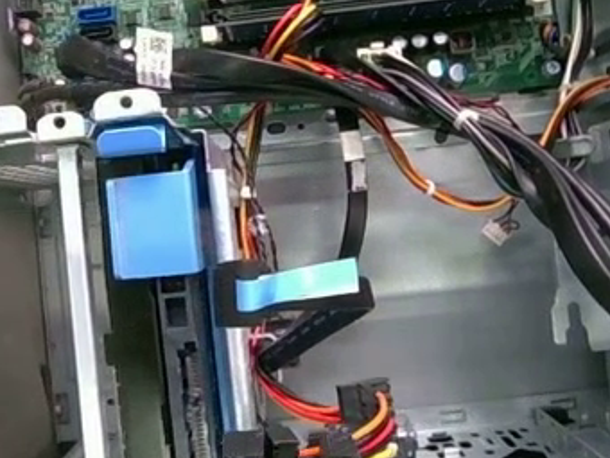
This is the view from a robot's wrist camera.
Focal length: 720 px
If I'm looking through this camera, how far away is the point at column 167, row 360? Reply in plain English. Answer: Approximately 0.184 m.
Find the depth of the point at column 95, row 65. Reply in plain English. Answer: About 0.258 m from the camera.
distance camera the point at column 463, row 171
Reply in plain English. Answer: The point at column 463, row 171 sits about 0.335 m away.
Range to the point at column 327, row 35? Reply in plain English. Answer: Approximately 0.307 m.
Could you work out the distance between the point at column 271, row 279 and the point at column 148, row 430? Reply in plain English. Answer: That's roughly 0.062 m.
Camera distance of the point at column 379, row 408? Reply in plain English. Answer: It's roughly 0.205 m from the lens.
In three-dimensional space, how far apart are the point at column 379, row 408 and the point at column 95, row 65? Reply in plain English. Answer: Close to 0.157 m.
How far back from the lens is the point at column 271, row 279? Reply in plain English. Answer: Close to 0.151 m.
